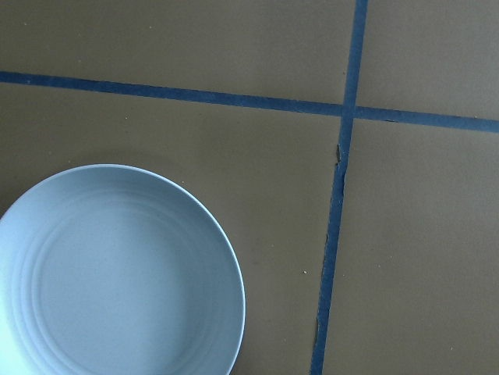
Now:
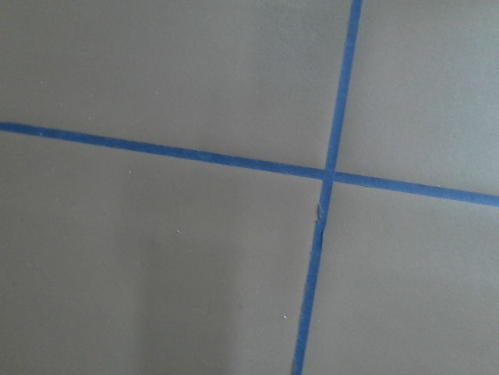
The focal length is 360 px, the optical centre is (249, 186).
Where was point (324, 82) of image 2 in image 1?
[340, 5]
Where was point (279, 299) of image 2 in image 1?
[297, 252]
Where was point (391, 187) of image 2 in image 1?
[421, 121]
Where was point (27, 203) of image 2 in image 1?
[17, 158]
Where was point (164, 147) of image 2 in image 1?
[163, 89]
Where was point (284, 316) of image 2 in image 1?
[304, 271]
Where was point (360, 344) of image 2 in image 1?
[391, 300]
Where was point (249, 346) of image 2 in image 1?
[265, 305]
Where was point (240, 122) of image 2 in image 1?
[246, 56]
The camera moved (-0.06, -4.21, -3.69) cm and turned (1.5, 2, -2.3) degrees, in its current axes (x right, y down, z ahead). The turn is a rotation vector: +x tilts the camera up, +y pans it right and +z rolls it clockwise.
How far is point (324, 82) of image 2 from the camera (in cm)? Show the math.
Match in image 1: (340, 5)
Lens distortion: small
Without the rotation = (340, 5) rotated by (-1.5, -2, 2.3) degrees = (333, 22)
Parallax in y = 22 - 82 = -60 px
Pixels from centre = 22 - 186 = -164 px
Depth = (focal length * move down - pixels from centre * move ahead) / parallax = (360 * (-4.21) - (-164) * (-3.69)) / (-60) = (-1515.6 - 605.16) / (-60) = -2120.76 / (-60) = 35.3 cm
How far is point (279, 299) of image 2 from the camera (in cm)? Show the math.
Match in image 1: (297, 252)
Lens distortion: small
Without the rotation = (297, 252) rotated by (-1.5, -2, 2.3) degrees = (282, 263)
Parallax in y = 263 - 299 = -36 px
Pixels from centre = 263 - 186 = 77 px
Depth = (focal length * move down - pixels from centre * move ahead) / parallax = (360 * (-4.21) - 77 * (-3.69)) / (-36) = (-1515.6 - (-284.13)) / (-36) = -1231.47 / (-36) = 34.2 cm
